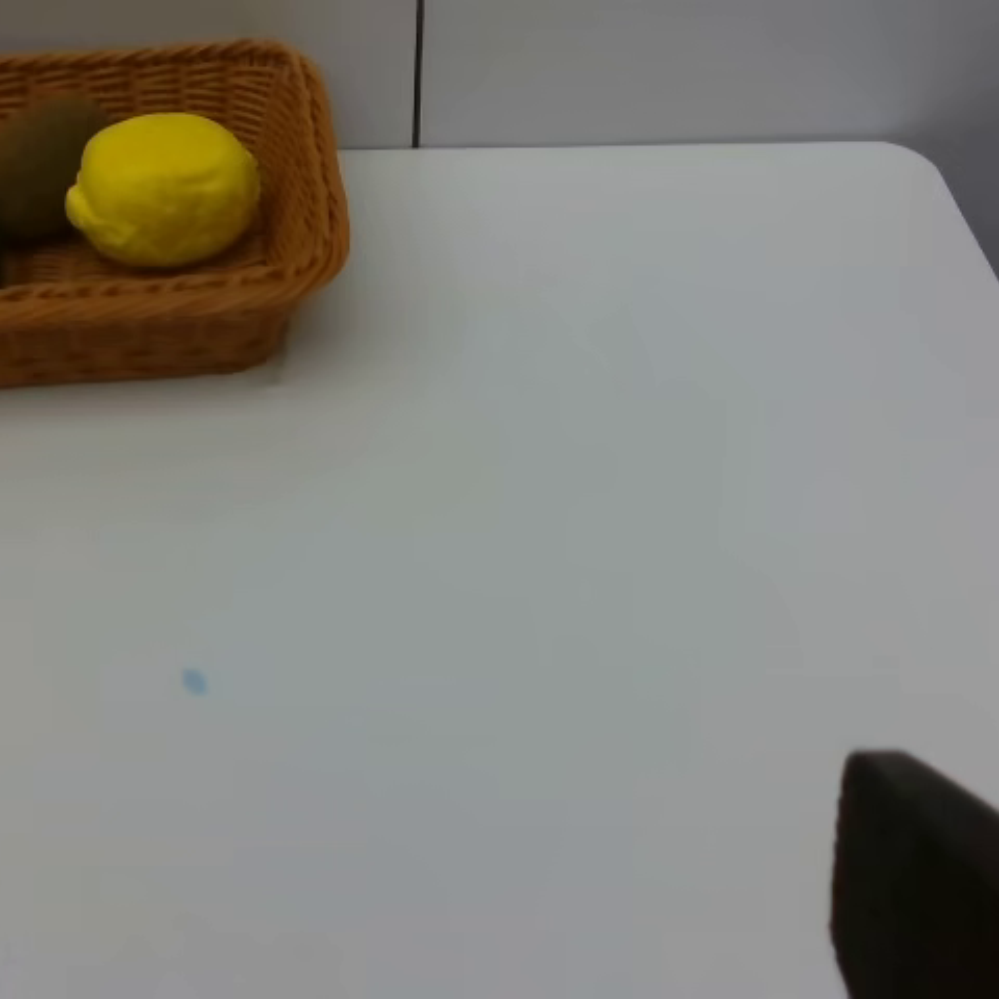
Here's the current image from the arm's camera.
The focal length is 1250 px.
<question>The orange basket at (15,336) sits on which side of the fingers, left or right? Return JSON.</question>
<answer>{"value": "left"}</answer>
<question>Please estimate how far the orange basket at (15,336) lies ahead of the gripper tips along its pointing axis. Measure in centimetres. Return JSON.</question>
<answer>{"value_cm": 39.3}</answer>
